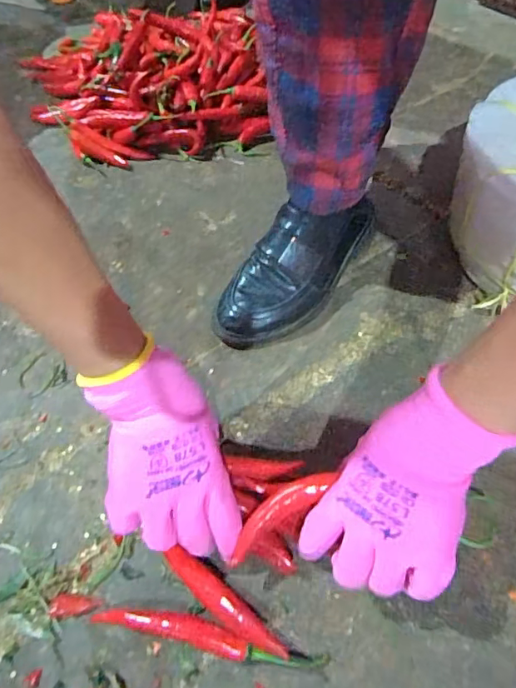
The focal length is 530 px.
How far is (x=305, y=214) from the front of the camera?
1.745 ft

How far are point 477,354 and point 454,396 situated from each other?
1.17 inches

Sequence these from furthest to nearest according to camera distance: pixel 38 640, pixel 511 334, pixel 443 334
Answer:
pixel 443 334 > pixel 38 640 > pixel 511 334

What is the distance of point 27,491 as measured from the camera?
1.525 feet

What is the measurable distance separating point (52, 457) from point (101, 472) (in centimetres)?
5.3

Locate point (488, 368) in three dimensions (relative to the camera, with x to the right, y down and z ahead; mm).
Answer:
(129, 14, 293)

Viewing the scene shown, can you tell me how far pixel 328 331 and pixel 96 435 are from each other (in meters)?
0.253

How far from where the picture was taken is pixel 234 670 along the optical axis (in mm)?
378

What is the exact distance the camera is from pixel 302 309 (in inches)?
21.37

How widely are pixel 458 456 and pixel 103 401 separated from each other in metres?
0.243

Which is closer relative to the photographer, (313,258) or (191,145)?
(313,258)

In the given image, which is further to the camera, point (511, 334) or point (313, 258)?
point (313, 258)

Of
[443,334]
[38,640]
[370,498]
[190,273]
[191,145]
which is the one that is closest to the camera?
[370,498]

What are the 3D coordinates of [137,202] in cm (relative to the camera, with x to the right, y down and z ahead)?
(-15.9, -18.6, 69.4)

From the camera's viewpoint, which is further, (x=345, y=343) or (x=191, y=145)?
(x=191, y=145)

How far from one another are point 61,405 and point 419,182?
53.2 centimetres

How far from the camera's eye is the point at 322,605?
1.308ft

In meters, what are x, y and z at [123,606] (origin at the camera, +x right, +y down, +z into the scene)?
(-0.103, 0.202, 0.404)

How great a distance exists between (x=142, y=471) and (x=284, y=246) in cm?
27.4

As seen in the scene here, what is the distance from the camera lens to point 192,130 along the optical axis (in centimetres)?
73.5

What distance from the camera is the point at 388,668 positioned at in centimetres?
37.5

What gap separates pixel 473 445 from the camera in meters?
0.321

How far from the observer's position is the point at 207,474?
1.216ft
